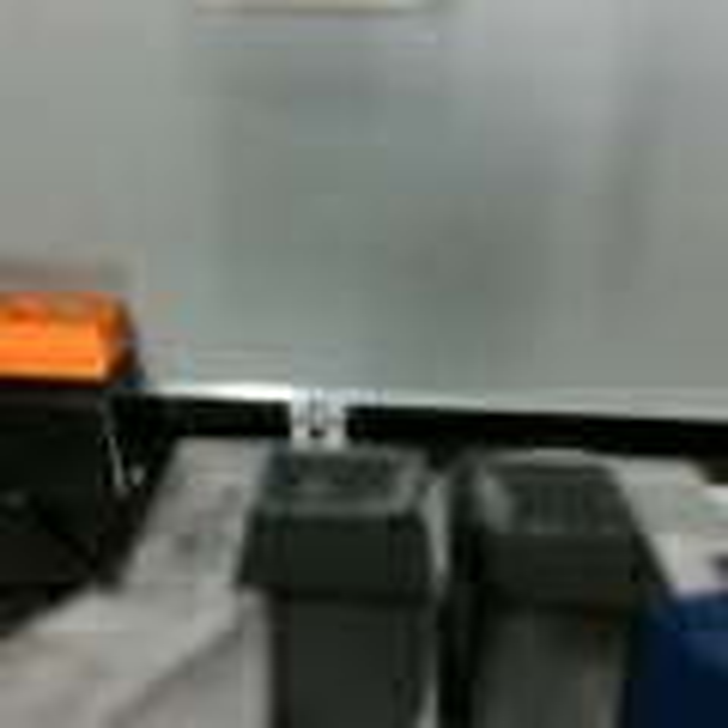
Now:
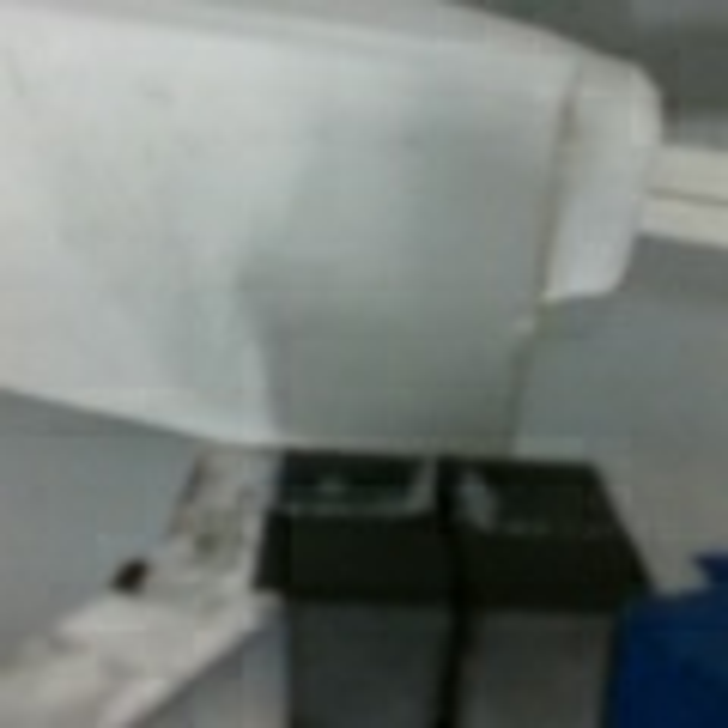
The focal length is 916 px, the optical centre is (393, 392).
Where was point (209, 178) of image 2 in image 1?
out of view
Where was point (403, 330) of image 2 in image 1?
out of view
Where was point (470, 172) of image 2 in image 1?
out of view
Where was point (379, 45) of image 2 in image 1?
out of view
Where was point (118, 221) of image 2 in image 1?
out of view
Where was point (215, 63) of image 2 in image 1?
out of view
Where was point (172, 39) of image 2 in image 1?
out of view
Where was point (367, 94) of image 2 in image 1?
out of view
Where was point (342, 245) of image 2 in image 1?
out of view
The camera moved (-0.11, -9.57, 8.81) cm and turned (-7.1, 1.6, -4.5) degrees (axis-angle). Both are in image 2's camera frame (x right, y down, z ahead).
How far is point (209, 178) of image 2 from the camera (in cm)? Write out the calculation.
Same point in image 1: out of view, so can't triangulate
Estimated depth: about 5.7 cm
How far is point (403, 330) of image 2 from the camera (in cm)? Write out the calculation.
Same point in image 1: out of view, so can't triangulate
Estimated depth: about 6.4 cm
